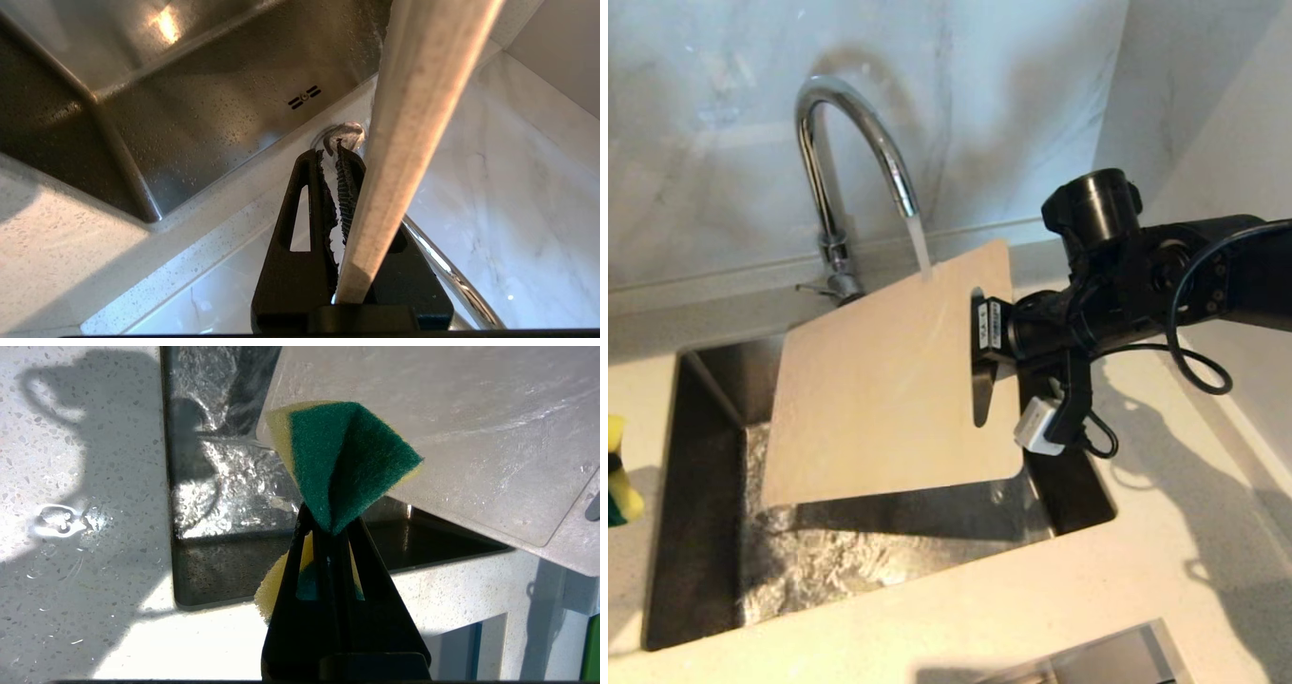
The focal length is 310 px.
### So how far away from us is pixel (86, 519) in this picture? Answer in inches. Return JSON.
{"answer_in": 9.0}

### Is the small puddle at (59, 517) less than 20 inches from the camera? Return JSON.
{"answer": true}

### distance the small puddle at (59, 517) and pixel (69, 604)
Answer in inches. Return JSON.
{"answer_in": 2.6}

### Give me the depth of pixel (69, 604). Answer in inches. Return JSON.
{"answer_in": 8.9}

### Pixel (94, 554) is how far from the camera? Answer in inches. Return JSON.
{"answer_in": 9.1}

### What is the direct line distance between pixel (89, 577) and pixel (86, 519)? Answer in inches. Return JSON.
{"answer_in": 1.7}

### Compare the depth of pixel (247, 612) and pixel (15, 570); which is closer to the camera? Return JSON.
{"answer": "pixel (15, 570)"}

